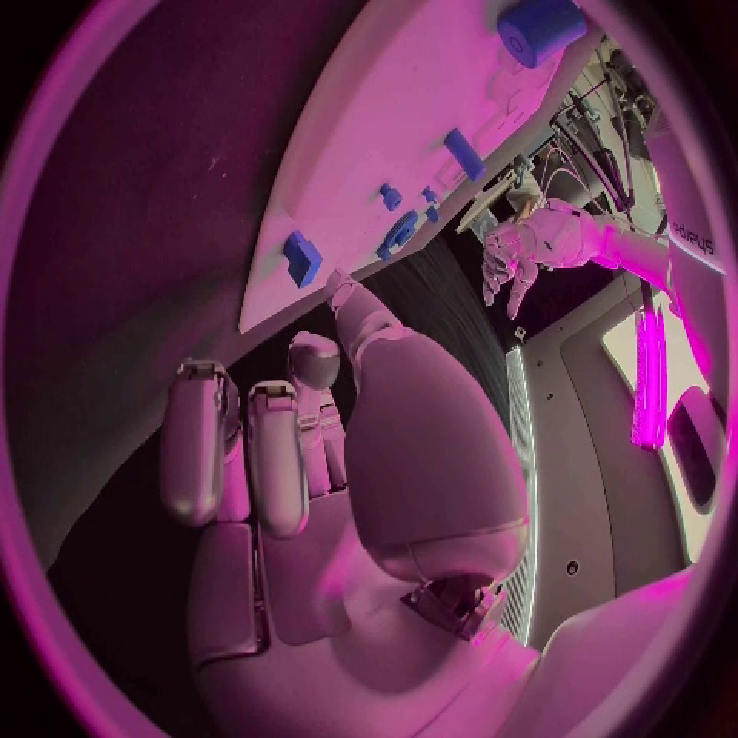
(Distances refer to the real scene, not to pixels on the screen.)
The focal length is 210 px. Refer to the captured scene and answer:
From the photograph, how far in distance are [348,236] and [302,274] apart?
0.091 metres

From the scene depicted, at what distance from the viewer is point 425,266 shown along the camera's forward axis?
5.505ft

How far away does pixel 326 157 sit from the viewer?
0.238ft

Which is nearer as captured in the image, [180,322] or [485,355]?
[180,322]

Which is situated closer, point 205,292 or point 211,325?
point 205,292

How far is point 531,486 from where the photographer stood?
1.247 m

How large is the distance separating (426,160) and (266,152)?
0.141m

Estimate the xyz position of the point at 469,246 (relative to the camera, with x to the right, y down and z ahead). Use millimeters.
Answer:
(1439, -1326, 2426)

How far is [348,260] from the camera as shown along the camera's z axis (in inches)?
9.93

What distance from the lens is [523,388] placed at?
2.053 meters

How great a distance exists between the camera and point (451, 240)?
2.527 metres

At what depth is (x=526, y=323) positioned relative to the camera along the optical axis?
246.7 centimetres

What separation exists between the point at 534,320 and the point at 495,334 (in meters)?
0.617

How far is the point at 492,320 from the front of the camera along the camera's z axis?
8.853ft

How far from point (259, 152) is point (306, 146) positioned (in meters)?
0.021

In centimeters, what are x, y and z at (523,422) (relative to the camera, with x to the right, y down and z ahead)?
(165.1, 44.3, 174.9)

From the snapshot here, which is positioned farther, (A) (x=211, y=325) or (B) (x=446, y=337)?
(B) (x=446, y=337)

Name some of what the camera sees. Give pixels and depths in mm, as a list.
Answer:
- block (302,257): 121 mm
